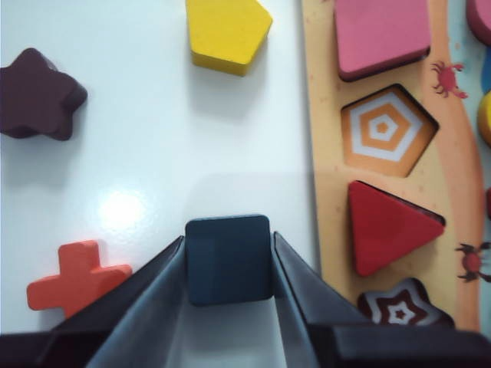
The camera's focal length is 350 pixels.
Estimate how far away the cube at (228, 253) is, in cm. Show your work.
Real size ≈ 2.9 cm
Edge pixels: (225, 216), (232, 303)
Apparent size = √((232 − 225)² + (303 − 216)²) = 87 px
Distance = focal length × real size ÷ apparent size = 350 × 2.9 ÷ 87 = 11.7 cm
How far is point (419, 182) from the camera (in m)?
0.139
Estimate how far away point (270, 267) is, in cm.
11.7
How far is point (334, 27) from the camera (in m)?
0.150
